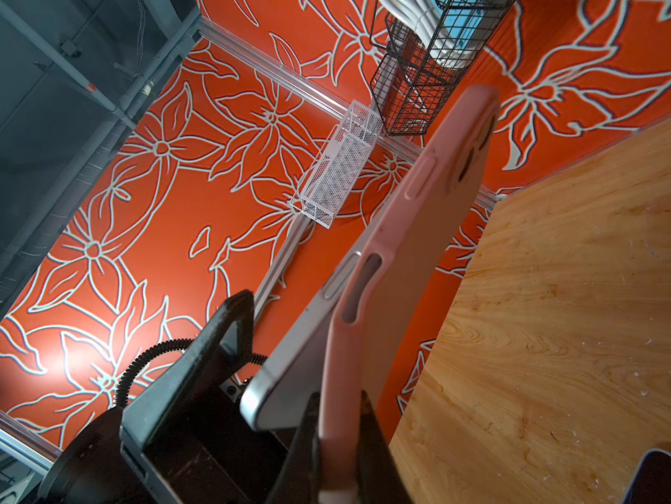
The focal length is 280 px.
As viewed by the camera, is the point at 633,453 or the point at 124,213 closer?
the point at 633,453

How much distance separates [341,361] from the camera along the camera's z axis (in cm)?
7.4

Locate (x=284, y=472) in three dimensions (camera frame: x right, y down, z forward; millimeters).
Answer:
(-11, 46, 64)

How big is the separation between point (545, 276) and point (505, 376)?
158 mm

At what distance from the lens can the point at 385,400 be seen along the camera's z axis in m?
0.72

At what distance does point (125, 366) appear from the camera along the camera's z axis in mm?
687

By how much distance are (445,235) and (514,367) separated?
38.0 cm

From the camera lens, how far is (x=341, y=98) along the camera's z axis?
762mm

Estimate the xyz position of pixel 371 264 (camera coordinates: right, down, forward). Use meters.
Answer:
(0.011, 0.003, 0.088)

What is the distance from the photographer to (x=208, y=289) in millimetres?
718

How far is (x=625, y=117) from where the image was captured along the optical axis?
1.402ft

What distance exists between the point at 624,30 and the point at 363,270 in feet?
1.69

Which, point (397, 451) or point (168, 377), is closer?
point (168, 377)

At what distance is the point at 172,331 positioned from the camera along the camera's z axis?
0.70 m

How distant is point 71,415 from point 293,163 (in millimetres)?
770

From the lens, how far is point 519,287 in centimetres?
48.6

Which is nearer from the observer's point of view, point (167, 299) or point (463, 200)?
point (463, 200)

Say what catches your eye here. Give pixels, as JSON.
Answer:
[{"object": "pink case", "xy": [416, 244]}]
